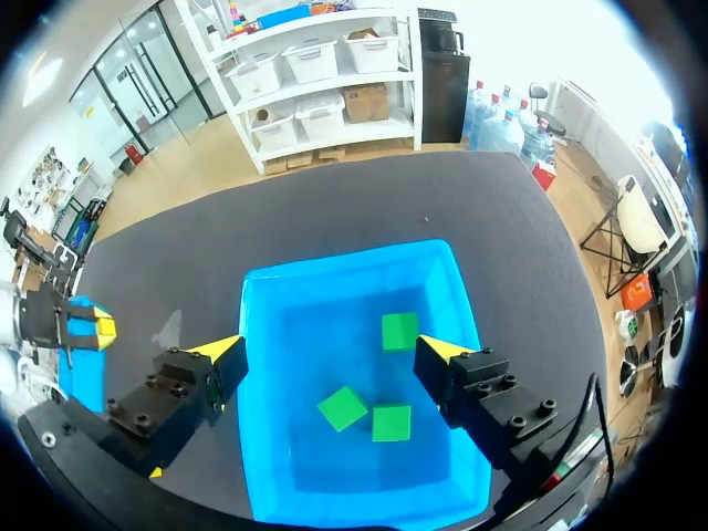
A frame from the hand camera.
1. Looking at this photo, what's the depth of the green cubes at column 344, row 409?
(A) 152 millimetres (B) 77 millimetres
(A)
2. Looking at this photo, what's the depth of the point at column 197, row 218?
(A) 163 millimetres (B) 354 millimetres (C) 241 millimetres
(B)
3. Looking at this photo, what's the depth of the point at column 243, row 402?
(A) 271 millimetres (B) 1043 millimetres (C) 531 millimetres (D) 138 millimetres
(D)
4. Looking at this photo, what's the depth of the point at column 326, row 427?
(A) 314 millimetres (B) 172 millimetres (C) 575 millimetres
(B)
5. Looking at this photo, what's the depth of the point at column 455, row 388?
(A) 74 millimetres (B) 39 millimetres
(A)
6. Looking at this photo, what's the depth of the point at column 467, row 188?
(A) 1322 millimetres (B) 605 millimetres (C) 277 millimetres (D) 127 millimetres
(C)
